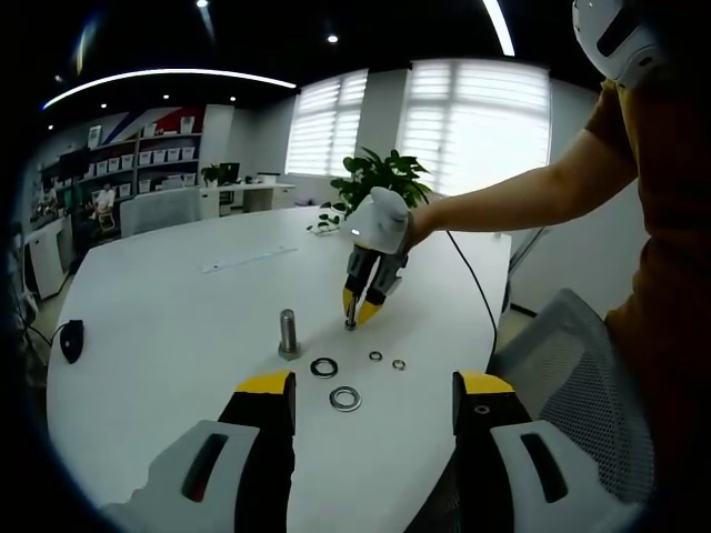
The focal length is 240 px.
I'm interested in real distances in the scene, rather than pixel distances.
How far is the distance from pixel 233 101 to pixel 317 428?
5759 mm

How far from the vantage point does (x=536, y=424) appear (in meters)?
0.051

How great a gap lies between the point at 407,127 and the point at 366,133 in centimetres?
58.9

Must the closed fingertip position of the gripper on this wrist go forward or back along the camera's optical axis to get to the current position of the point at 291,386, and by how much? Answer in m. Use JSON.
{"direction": "back", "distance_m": 0.019}

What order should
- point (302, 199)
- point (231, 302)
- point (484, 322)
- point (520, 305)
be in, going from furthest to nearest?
point (302, 199) → point (520, 305) → point (484, 322) → point (231, 302)

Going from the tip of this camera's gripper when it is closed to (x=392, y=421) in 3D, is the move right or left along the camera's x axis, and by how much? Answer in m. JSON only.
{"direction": "right", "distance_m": 0.027}

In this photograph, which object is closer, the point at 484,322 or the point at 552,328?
the point at 552,328

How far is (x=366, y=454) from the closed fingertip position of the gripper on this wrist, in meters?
0.132

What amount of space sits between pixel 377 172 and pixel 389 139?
1977mm

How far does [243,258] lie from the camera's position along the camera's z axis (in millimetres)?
566

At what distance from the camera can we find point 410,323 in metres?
0.411

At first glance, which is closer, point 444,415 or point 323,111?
point 444,415

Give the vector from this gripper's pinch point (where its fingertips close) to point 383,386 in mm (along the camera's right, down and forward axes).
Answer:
(21, 83, 153)

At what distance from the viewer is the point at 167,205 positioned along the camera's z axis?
3.100 feet

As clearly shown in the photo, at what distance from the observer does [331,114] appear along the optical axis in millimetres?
3045

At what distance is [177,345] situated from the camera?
0.802 feet

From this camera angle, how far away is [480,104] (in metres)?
1.765

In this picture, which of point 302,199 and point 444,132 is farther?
point 302,199

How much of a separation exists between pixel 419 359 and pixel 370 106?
3198mm

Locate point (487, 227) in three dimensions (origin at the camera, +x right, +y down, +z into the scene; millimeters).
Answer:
(174, -66, 297)

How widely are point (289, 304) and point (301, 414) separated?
0.228 m

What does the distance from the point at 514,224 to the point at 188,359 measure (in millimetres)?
482

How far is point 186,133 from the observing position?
2.943 m

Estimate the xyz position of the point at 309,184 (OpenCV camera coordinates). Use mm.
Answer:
(-893, -1441, 3555)

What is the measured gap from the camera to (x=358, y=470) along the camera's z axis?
0.161 metres

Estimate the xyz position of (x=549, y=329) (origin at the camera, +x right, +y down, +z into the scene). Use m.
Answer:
(0.278, 0.084, 0.266)

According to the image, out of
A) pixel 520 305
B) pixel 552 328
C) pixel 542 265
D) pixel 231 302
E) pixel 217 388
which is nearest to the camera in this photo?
pixel 217 388
